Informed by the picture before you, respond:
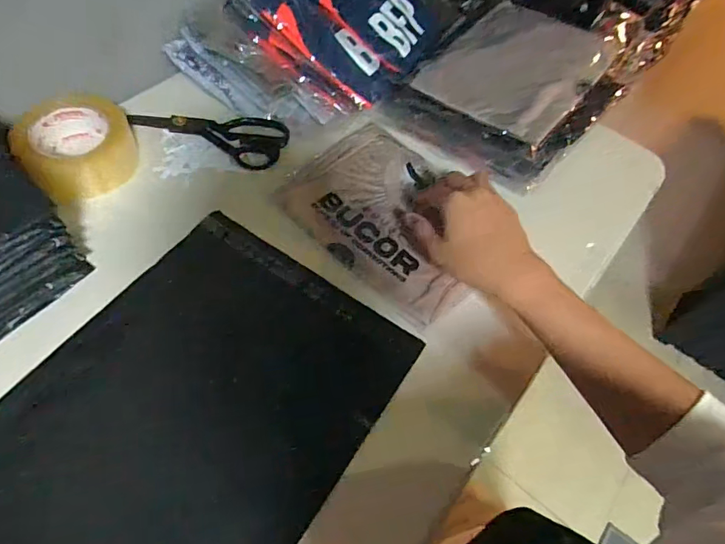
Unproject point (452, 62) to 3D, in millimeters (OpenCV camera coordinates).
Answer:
(112, -262, 587)

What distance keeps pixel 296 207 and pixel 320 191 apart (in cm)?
3.6

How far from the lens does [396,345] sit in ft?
1.540

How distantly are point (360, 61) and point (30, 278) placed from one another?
42.2cm

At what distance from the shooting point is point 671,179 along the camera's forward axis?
5.823 ft

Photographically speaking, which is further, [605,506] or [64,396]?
[605,506]

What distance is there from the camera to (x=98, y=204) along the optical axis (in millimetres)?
512

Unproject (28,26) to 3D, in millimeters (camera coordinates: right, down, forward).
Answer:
(-358, -263, 491)

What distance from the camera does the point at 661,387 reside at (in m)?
0.383

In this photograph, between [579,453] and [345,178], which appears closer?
[345,178]

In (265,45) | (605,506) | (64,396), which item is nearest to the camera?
(64,396)

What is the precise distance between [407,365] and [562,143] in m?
0.333

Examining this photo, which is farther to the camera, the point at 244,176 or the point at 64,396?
the point at 244,176

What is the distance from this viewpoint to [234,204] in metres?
0.546

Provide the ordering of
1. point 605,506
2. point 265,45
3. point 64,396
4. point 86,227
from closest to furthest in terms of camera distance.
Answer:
point 64,396
point 86,227
point 265,45
point 605,506

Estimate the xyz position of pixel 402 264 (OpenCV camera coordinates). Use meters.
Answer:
(0.044, -0.009, 0.518)

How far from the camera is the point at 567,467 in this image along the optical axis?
3.789ft

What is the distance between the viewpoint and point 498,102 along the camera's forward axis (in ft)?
1.823

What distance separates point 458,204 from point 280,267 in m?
0.197

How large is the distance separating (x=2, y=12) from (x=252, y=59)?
0.836 feet

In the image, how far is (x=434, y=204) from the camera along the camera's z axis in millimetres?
470

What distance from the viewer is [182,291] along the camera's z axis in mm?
479

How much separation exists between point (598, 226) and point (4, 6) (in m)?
0.672
